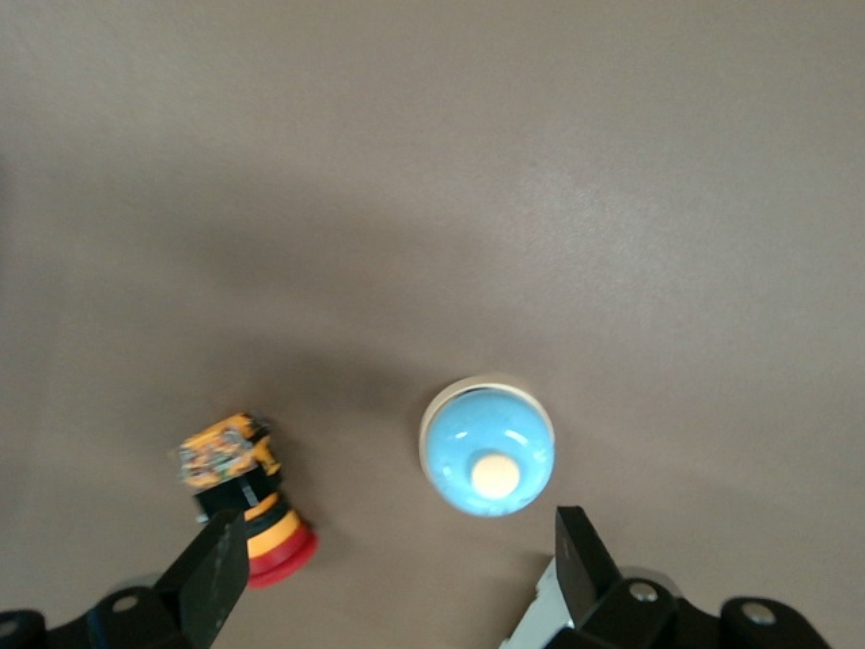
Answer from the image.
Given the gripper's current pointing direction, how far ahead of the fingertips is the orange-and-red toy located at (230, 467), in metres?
0.070m
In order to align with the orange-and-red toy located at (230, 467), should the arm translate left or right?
left
